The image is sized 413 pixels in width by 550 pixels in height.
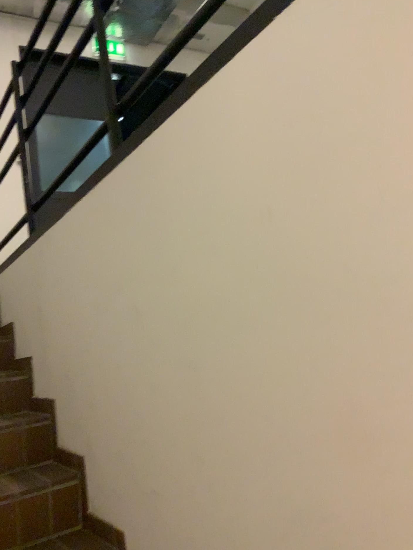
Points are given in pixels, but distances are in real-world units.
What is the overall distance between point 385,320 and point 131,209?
0.86m

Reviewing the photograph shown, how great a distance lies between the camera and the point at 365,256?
27.8 inches

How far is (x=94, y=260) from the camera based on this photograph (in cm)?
159

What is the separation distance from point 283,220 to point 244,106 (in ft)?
0.85

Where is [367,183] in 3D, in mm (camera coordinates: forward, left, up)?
(700, -240, 137)

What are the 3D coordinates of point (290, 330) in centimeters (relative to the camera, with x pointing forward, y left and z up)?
(84, -15, -10)

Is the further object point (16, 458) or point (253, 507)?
point (16, 458)

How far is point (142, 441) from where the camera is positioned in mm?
1322

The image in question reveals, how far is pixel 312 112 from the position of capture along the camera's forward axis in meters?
0.78

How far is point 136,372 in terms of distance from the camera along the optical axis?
1.35m

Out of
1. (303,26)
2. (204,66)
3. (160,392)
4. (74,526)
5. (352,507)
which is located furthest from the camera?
(74,526)

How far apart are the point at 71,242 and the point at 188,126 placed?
0.84m

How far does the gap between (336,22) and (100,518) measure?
158 centimetres

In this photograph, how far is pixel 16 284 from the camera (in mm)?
2433

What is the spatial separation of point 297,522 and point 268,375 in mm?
264

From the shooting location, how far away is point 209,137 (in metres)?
1.02

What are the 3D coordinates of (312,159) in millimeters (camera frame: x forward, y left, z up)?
(785, -177, 194)

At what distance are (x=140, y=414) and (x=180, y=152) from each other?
2.39ft

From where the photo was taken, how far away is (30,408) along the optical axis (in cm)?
204

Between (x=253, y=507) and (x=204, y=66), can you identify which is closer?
(x=253, y=507)

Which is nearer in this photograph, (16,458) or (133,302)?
(133,302)

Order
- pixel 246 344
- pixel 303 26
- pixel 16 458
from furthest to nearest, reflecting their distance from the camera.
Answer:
pixel 16 458, pixel 246 344, pixel 303 26

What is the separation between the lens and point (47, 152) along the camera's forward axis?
4456mm
